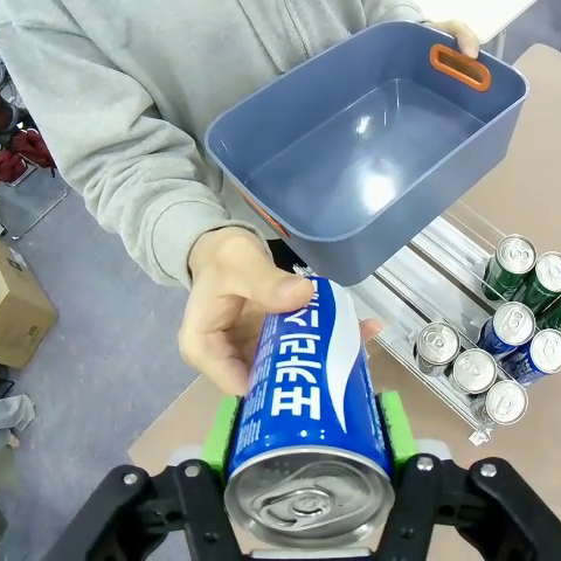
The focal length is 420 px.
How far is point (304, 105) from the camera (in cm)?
44.0
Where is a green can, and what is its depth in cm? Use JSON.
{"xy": [511, 263], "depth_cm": 46.9}
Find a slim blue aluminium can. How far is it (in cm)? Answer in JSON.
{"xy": [311, 464], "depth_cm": 10.4}
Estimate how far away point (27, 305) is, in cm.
163.0
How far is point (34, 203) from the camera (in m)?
2.18
